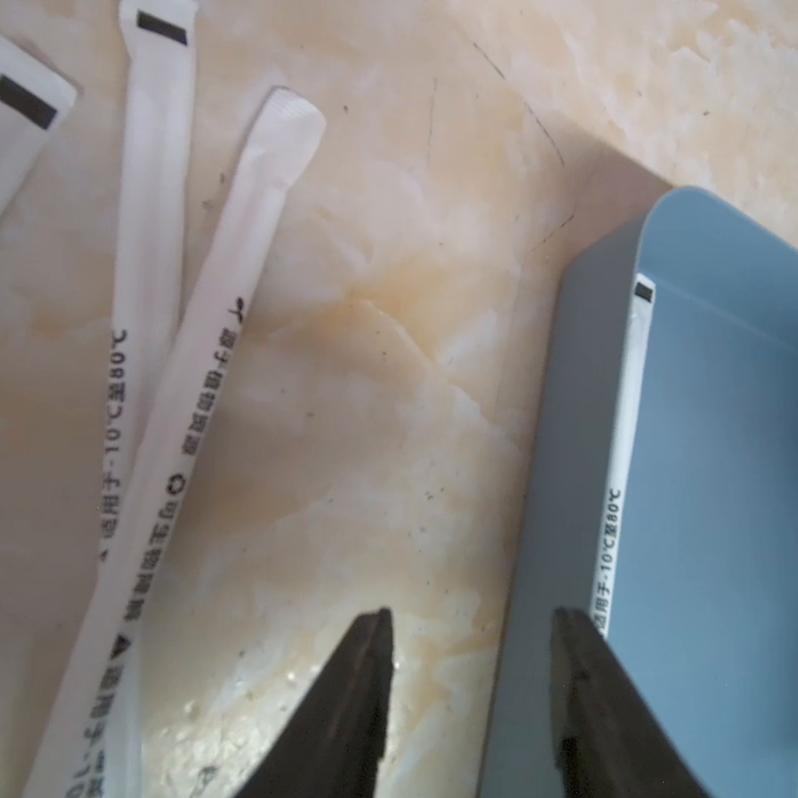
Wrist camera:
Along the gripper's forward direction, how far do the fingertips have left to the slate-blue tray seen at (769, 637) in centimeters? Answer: roughly 7.6 centimeters
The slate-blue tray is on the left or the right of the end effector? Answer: right
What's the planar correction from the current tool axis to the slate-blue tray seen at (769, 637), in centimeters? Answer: 12.6 centimeters to the right / 10.7 centimeters down
